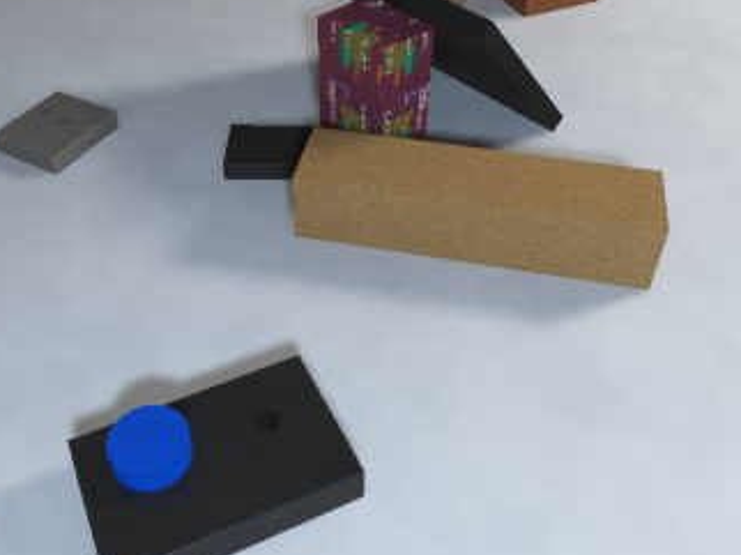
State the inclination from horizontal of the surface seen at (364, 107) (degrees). 90°
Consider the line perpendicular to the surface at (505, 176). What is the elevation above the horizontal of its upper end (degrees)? 90°
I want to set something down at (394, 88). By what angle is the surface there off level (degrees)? 90°
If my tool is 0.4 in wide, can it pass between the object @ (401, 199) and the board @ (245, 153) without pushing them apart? no
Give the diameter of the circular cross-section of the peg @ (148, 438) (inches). 1.5 in
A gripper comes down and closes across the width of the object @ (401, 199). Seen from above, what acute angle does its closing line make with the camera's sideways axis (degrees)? 80°
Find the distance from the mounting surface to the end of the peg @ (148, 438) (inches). 0.5 in
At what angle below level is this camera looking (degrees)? 45°
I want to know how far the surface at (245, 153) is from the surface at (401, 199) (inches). 5.6 in
